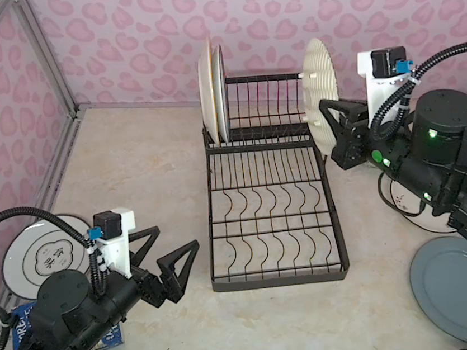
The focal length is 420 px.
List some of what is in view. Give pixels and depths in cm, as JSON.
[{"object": "star plate yellow rim", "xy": [206, 70], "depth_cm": 72.5}, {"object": "white plate orange sunburst", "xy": [223, 115], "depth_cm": 92.4}]
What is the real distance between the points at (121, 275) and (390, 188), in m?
0.692
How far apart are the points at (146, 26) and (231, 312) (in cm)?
71.2
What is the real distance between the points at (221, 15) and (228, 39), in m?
0.072
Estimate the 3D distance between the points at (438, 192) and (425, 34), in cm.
78.3
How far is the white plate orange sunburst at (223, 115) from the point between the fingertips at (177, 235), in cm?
33.7
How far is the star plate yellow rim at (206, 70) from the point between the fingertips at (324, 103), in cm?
23.9
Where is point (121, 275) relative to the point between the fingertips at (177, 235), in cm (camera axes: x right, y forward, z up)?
-6.2, -8.6, -3.6
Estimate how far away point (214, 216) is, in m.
0.970
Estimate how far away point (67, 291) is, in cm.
48.5
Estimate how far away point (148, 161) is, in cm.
110.1
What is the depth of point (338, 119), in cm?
57.0
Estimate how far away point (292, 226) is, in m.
0.956
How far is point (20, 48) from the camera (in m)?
1.023
